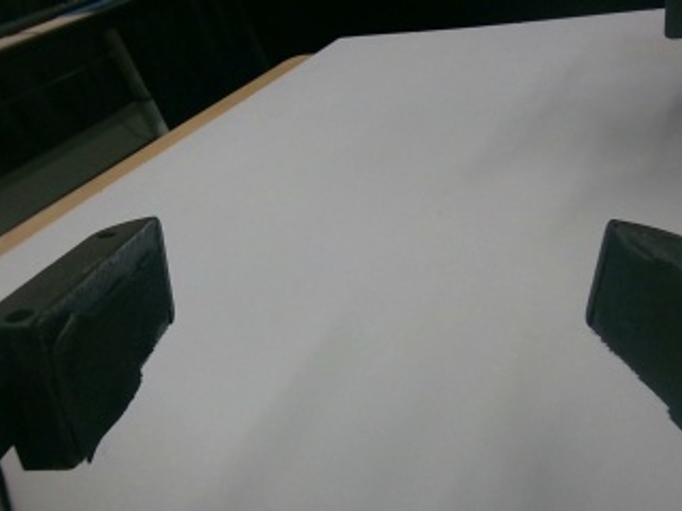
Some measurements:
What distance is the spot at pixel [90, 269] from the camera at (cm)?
7.3cm.

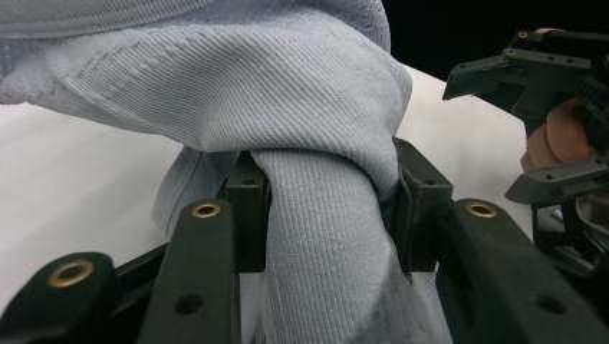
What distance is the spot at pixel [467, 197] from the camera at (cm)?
26.8cm.

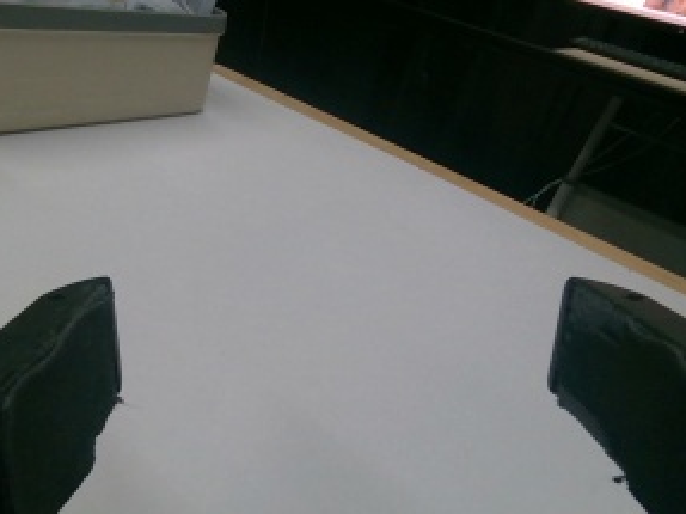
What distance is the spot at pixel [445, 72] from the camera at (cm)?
160.1cm.

